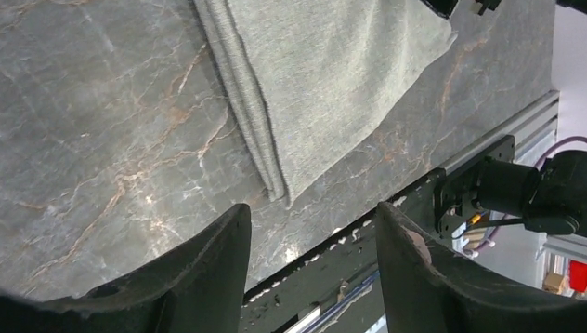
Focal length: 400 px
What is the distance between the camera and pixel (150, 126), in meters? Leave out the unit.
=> 0.225
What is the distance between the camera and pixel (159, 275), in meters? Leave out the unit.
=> 0.085
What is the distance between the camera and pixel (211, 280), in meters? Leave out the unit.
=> 0.094
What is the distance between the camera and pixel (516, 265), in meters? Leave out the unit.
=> 0.663
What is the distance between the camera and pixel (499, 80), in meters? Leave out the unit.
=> 0.502
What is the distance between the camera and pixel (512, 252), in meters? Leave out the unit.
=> 0.634
